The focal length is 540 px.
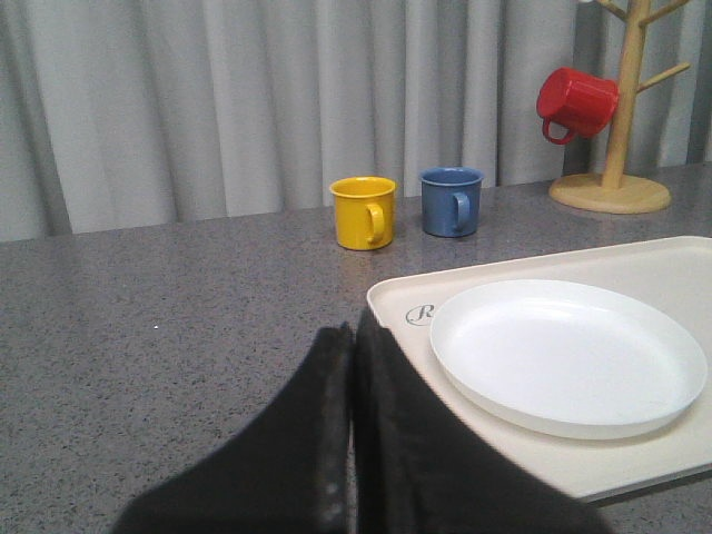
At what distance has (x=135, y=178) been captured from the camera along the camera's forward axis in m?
0.727

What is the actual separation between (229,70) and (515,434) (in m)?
0.562

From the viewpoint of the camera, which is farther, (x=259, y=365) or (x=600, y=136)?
(x=600, y=136)

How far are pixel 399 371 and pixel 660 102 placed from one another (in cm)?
91.0

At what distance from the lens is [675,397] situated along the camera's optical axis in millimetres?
355

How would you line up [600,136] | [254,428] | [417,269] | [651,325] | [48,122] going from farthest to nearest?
[600,136], [48,122], [417,269], [651,325], [254,428]

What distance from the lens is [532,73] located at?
81.5 cm

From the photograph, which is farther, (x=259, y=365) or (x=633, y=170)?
(x=633, y=170)

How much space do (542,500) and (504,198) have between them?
2.510 feet

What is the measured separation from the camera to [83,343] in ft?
1.543

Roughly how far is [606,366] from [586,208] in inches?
14.89

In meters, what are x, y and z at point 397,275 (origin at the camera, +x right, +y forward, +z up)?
(0.043, 0.568, -0.034)

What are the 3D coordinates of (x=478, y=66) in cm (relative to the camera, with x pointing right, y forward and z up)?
(17.4, 78.2, 25.1)

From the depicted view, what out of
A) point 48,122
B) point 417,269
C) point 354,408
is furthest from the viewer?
point 48,122

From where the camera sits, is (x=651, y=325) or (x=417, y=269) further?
(x=417, y=269)

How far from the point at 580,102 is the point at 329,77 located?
323 millimetres

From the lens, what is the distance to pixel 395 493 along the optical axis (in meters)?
0.069

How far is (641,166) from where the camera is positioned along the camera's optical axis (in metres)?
0.876

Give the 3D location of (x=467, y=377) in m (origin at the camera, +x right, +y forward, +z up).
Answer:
(0.080, 0.396, -0.098)

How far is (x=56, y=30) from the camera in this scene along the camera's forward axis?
2.109 ft

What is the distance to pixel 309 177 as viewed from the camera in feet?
2.619

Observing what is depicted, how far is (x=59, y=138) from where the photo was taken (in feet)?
2.245
